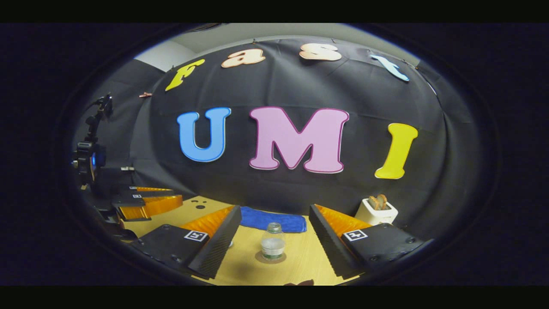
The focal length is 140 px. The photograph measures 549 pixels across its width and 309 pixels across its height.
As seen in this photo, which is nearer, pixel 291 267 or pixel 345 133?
pixel 291 267

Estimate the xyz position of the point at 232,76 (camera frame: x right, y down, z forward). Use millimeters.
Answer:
(-201, -540, 569)

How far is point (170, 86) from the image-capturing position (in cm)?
60.7

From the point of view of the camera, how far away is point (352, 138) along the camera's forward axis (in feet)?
1.730

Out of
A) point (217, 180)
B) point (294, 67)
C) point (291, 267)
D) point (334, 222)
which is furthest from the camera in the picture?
point (217, 180)

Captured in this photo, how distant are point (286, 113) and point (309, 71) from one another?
0.900ft

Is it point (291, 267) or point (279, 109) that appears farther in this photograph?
point (279, 109)

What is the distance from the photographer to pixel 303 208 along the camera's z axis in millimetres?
655

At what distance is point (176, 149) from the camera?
0.689 metres

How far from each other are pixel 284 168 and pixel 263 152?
12.3 centimetres

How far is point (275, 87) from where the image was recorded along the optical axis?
0.541 meters

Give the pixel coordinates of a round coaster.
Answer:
(260, 257)

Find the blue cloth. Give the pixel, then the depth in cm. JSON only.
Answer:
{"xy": [257, 219], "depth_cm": 62.4}

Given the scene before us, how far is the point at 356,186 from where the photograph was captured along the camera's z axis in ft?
1.884

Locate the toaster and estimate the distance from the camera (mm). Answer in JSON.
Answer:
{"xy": [377, 214], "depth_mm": 448}

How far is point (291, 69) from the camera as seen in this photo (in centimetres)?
50.6

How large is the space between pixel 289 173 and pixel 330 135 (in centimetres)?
25.6

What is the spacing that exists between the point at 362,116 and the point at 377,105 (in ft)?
0.418

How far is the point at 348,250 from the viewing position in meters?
0.061

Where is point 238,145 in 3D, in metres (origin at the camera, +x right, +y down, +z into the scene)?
(-0.151, -0.118, 0.636)
